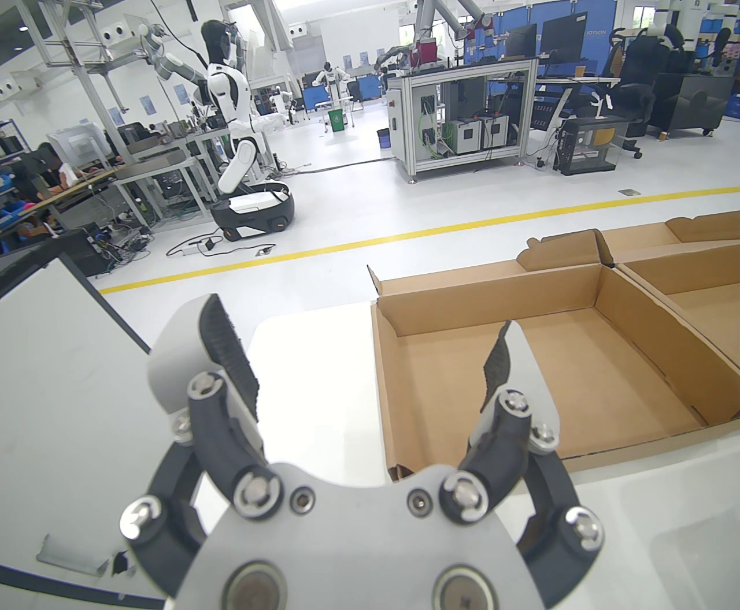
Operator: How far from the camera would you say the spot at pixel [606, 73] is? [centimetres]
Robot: 292.2 cm
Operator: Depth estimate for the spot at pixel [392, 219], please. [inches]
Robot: 90.3 in
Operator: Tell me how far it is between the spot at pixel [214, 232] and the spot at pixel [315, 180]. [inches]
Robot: 55.7 in
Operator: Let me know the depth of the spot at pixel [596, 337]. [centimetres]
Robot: 34.4 cm
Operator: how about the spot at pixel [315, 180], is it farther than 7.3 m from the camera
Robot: No
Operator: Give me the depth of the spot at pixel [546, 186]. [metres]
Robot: 2.292 m
